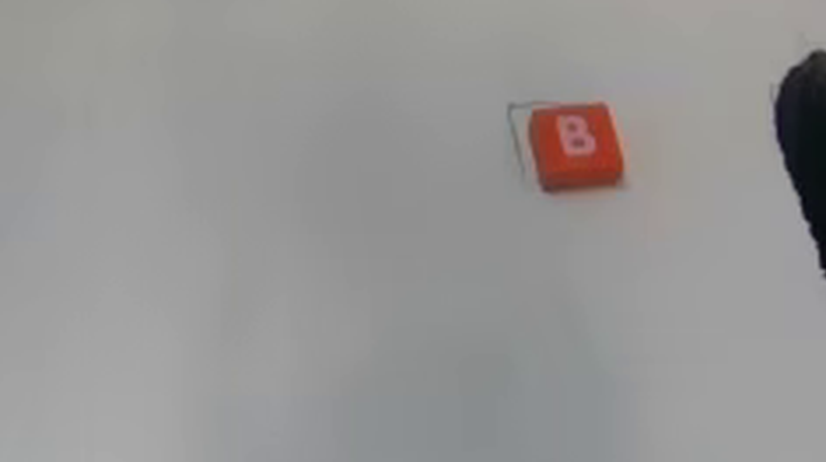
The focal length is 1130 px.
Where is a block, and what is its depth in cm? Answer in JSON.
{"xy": [572, 131], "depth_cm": 43.8}
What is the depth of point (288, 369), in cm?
40.3
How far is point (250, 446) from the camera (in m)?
0.388
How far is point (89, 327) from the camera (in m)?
0.414
